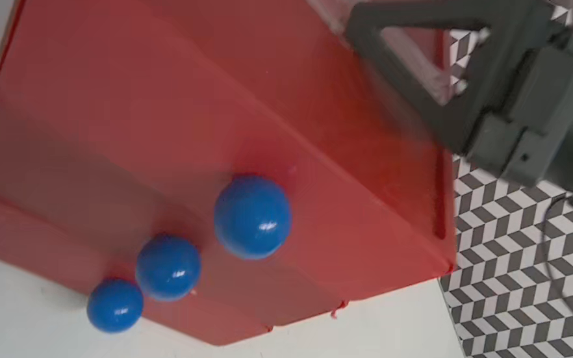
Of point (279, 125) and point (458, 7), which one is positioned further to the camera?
point (458, 7)

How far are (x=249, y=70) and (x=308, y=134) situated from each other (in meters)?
0.030

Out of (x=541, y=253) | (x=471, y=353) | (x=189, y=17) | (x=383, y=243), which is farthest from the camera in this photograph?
(x=471, y=353)

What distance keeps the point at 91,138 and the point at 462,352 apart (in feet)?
1.888

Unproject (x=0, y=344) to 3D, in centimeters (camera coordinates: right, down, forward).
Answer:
(-16.2, 9.0, 26.2)

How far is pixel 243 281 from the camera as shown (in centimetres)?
25.0

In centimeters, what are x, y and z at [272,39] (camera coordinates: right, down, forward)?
(-0.4, -4.9, 16.9)

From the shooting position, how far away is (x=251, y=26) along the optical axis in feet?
0.536

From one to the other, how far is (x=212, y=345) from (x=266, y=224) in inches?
8.52

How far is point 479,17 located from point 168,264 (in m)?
0.176

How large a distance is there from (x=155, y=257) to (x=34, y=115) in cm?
8.0

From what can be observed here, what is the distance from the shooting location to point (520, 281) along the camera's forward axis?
0.586 meters

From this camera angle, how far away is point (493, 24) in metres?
0.176

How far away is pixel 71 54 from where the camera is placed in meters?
0.146

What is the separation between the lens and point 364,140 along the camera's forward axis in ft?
0.617

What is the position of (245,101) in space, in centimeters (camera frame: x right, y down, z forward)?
(-1.3, -2.4, 15.1)

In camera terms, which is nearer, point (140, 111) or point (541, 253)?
point (140, 111)

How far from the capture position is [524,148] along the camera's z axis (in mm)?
160

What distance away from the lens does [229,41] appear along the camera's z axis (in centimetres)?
15.2

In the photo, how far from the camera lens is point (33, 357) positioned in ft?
0.884

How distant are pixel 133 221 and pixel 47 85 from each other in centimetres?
7.9

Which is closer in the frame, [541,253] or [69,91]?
[69,91]

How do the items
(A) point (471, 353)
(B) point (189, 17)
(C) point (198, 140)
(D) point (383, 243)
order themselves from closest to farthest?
(B) point (189, 17) < (C) point (198, 140) < (D) point (383, 243) < (A) point (471, 353)
